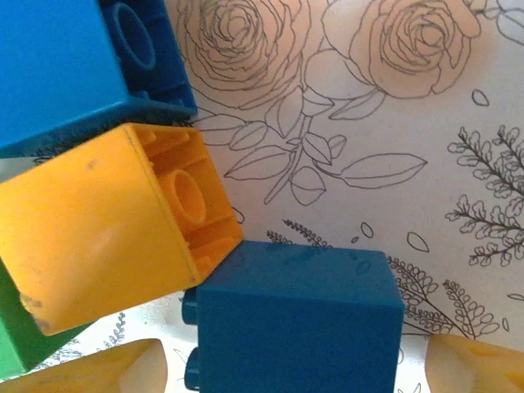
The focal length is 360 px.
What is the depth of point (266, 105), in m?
0.088
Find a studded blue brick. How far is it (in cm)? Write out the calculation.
Location: (294, 357)
Edge pixels: (197, 333), (397, 349)
Span in the image = √((397 − 197)² + (349 − 333)²) = 201 px
Physical span ≈ 3.8 cm
Depth = focal length × physical span / span in the image = 360 × 3.8 / 201 = 6.8 cm
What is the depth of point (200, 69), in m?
0.088
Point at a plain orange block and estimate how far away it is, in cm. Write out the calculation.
Location: (120, 223)
Edge pixels: (79, 146), (145, 301)
Span in the image = √((145 − 79)² + (301 − 146)²) = 168 px
Physical span ≈ 3.1 cm
Depth = focal length × physical span / span in the image = 360 × 3.1 / 168 = 6.6 cm
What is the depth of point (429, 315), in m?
0.095
